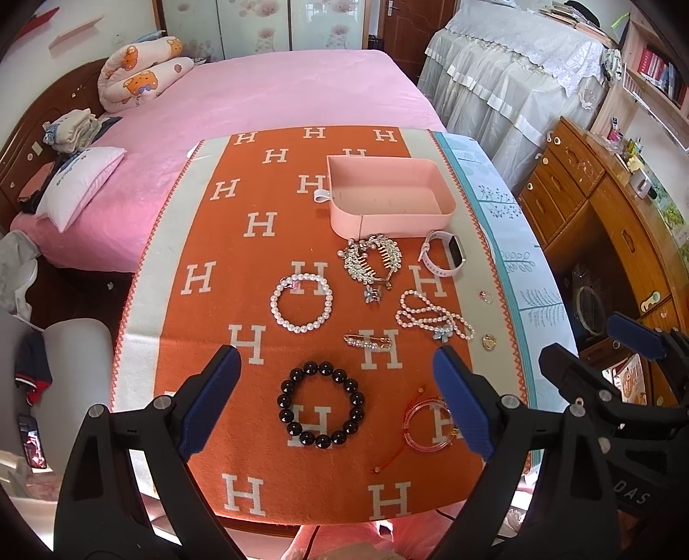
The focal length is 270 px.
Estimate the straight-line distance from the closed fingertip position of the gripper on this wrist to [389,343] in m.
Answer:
0.170

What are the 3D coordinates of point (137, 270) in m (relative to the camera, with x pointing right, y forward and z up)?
(-0.309, 0.322, 0.000)

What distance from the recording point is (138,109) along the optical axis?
103.3cm

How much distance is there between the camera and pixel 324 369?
25.8cm

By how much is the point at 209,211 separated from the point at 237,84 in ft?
3.750

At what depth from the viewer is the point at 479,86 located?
3.611 feet

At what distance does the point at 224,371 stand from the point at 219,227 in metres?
0.319

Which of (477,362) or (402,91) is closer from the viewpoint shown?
(477,362)

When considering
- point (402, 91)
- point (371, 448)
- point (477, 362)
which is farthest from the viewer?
point (402, 91)

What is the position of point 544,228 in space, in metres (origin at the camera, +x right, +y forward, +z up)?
(0.964, 0.953, 0.196)

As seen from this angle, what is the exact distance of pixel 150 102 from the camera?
1.072 m

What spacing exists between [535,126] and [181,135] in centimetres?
154.5

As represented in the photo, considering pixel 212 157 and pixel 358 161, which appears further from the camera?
pixel 212 157

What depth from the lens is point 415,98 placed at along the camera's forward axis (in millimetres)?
928

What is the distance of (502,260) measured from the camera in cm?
35.1

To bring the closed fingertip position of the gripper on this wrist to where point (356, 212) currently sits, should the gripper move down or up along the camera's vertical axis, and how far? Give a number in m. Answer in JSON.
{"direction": "up", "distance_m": 0.120}

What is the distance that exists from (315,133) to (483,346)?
499mm

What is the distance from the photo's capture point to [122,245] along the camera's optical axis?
2.055ft

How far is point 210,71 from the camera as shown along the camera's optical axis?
128.3 cm

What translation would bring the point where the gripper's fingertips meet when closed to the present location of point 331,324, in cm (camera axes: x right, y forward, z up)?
(-0.8, 16.4, -2.5)

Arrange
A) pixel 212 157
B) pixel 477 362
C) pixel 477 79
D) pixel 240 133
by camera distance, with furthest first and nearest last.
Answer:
pixel 477 79, pixel 240 133, pixel 212 157, pixel 477 362

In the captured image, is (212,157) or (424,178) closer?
(424,178)

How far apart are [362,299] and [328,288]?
4.2 cm

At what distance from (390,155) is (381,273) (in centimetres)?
26.6

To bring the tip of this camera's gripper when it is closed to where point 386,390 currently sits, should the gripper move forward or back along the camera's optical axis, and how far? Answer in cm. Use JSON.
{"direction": "forward", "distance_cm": 12.6}

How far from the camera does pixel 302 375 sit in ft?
0.842

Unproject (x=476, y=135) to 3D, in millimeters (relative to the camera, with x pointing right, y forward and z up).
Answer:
(849, 1321, 836)
